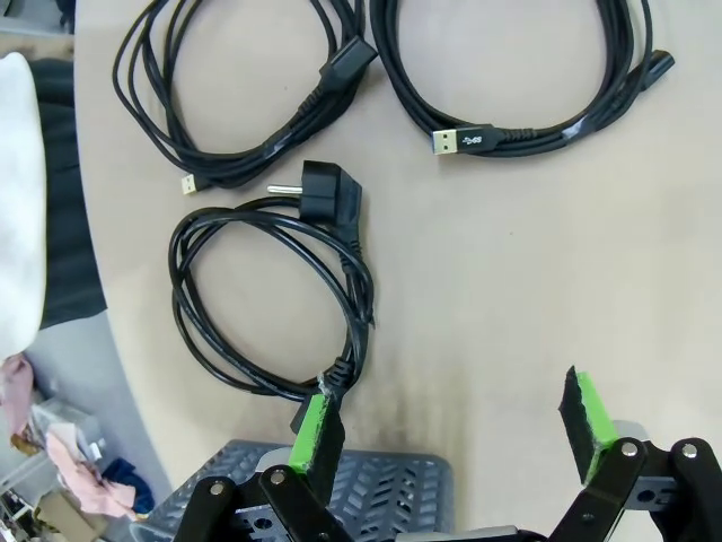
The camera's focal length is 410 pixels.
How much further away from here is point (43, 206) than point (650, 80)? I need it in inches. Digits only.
4.2
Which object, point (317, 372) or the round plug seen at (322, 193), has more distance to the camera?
point (317, 372)
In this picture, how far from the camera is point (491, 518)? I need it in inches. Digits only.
11.3
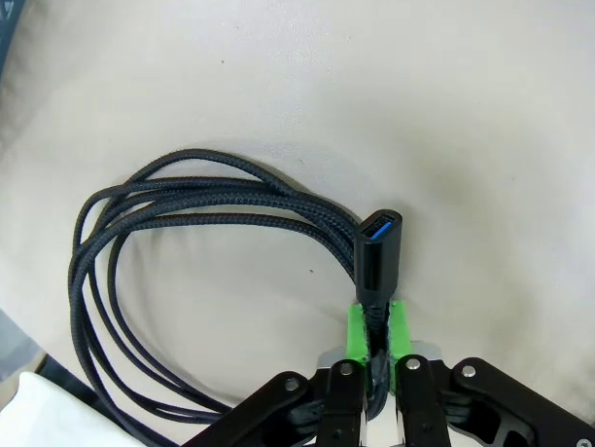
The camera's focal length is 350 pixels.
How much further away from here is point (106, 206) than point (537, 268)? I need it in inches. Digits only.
0.9
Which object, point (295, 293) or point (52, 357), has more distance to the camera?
point (52, 357)
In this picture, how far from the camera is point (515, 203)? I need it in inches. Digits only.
5.0
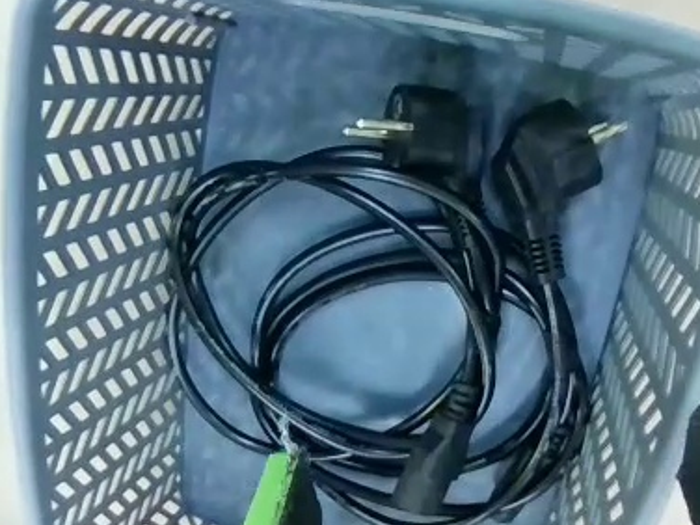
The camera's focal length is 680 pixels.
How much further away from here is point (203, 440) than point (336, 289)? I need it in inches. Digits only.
2.4
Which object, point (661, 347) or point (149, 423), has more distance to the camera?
point (149, 423)
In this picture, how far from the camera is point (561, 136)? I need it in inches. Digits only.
9.1
